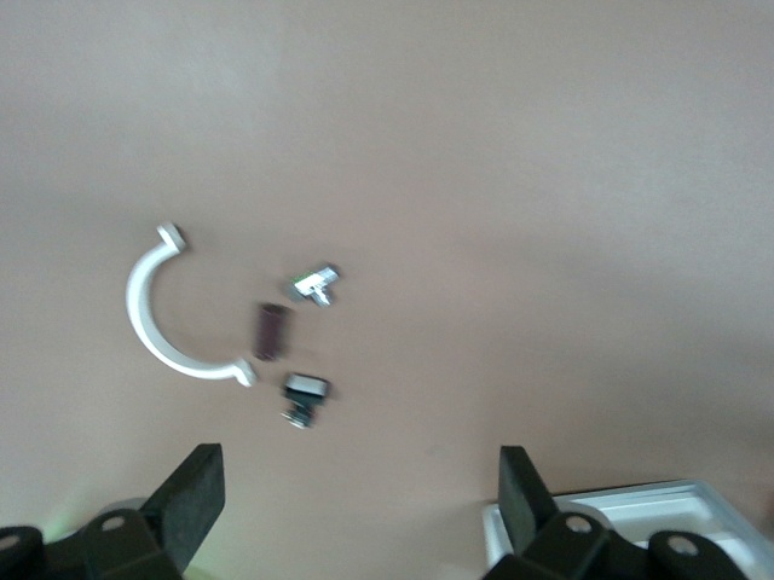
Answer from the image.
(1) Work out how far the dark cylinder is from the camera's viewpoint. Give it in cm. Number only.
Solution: 52
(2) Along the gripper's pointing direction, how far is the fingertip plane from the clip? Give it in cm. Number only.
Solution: 37
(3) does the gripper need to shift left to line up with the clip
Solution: yes
